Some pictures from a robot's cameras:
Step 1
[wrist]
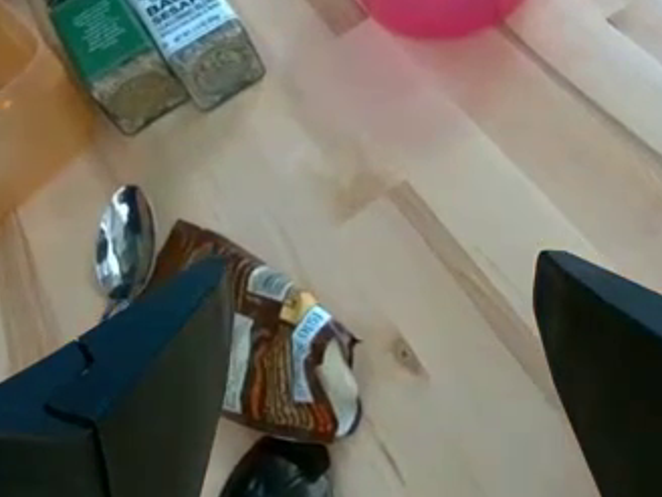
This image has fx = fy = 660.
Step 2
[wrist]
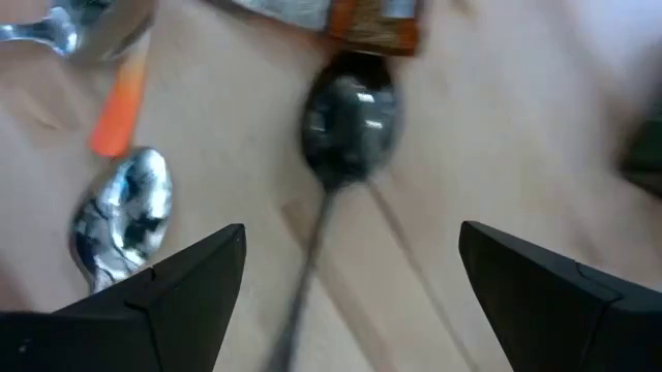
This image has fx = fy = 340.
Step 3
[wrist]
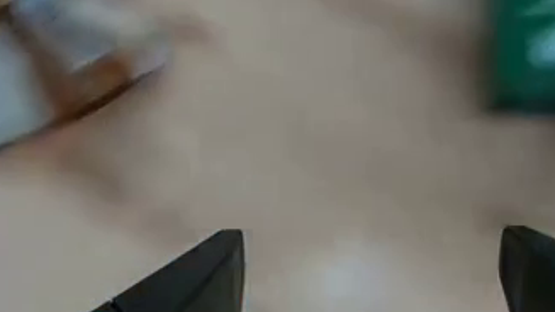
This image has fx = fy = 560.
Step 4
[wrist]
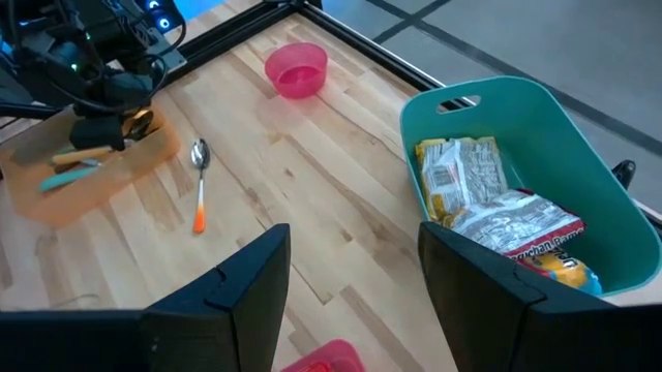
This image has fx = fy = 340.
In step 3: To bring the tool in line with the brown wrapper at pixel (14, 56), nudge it left.
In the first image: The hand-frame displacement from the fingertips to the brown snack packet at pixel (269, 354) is 37 mm left, 100 mm down and 122 mm forward.
